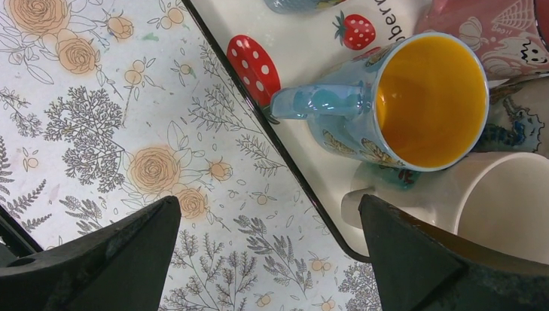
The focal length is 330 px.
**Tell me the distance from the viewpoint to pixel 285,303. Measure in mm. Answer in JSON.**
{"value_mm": 316}

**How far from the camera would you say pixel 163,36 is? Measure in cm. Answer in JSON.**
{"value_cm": 26.5}

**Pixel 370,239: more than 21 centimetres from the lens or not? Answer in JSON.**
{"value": false}

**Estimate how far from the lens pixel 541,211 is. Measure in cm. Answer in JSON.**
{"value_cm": 21.9}

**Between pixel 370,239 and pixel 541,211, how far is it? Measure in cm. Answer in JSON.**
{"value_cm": 16.2}

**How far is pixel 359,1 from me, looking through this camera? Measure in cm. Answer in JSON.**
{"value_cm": 30.3}

